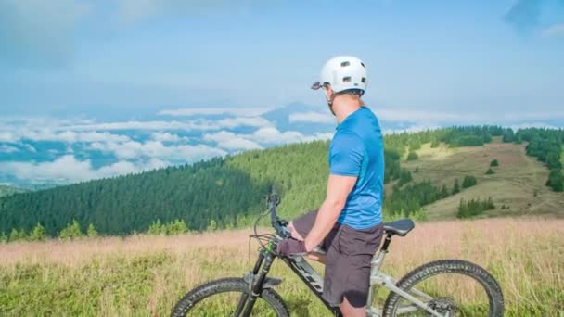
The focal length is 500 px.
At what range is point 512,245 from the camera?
1266cm

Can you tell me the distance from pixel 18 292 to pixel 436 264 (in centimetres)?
806

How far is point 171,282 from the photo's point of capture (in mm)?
10047

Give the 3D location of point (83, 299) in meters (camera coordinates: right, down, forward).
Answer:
(-3.65, 2.60, 9.25)

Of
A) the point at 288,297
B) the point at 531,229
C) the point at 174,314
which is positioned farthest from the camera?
the point at 531,229

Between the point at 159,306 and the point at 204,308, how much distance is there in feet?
9.87

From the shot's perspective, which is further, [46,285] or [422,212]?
[422,212]

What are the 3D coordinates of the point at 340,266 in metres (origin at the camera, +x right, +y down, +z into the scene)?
(0.52, 0.96, 4.46)

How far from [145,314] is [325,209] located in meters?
4.15

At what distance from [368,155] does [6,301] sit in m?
7.99

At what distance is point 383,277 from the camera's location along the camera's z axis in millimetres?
5105

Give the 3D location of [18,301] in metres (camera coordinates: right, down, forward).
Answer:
(-4.70, 2.55, 8.98)

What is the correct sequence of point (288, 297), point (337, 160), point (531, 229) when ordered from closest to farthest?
point (337, 160) → point (288, 297) → point (531, 229)

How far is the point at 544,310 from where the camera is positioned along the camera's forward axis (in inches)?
257

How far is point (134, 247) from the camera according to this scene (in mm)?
18062

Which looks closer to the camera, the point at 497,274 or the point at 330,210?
the point at 330,210

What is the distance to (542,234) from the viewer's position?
15.1m

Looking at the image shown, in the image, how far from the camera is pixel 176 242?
875 inches

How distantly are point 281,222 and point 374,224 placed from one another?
2.93 feet

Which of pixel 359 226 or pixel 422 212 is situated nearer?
pixel 359 226

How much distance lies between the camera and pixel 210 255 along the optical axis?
53.7 feet

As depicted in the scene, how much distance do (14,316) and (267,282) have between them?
539 centimetres

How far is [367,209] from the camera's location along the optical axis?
4.42 meters
